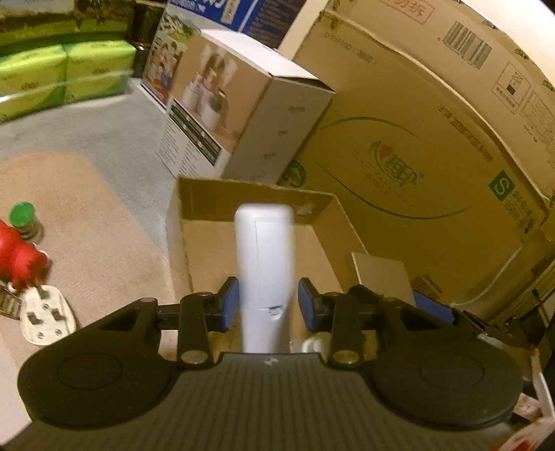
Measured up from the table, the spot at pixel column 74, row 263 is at 0.000 m.
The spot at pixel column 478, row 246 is 0.167 m above the table.
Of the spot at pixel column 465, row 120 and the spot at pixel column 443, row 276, the spot at pixel column 443, row 276 is lower.
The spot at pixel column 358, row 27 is 0.271 m above the table.
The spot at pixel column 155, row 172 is 0.000 m above the table.
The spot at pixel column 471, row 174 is 0.219 m above the table.
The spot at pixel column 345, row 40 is 0.246 m above the table.
